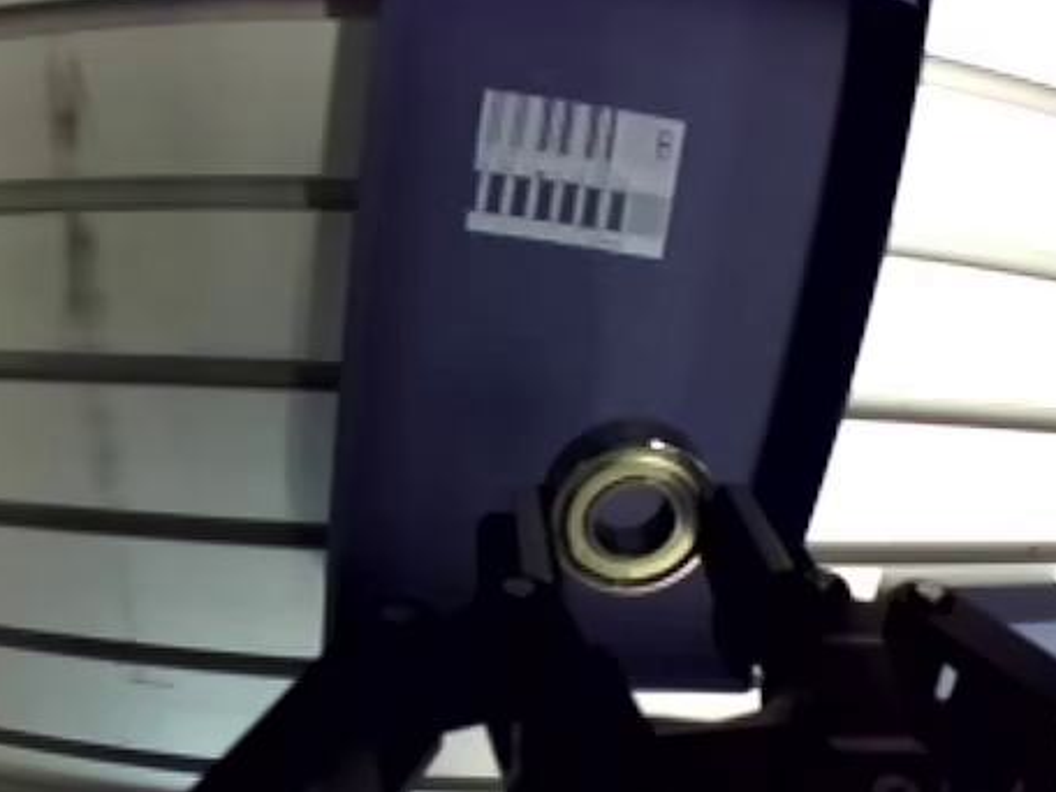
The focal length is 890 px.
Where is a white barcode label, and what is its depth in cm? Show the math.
Position in the image: (575, 172)
Edges: (475, 158), (674, 189)
Apparent size = √((674 - 475)² + (189 - 158)²) = 201 px
Real size ≈ 5.0 cm
Depth = focal length × real size / apparent size = 890 × 5.0 / 201 = 22.1 cm
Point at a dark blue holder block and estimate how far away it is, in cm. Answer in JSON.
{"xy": [610, 292], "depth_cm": 22.4}
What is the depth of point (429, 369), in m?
0.232
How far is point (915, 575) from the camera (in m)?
0.269
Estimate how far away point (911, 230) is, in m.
0.225
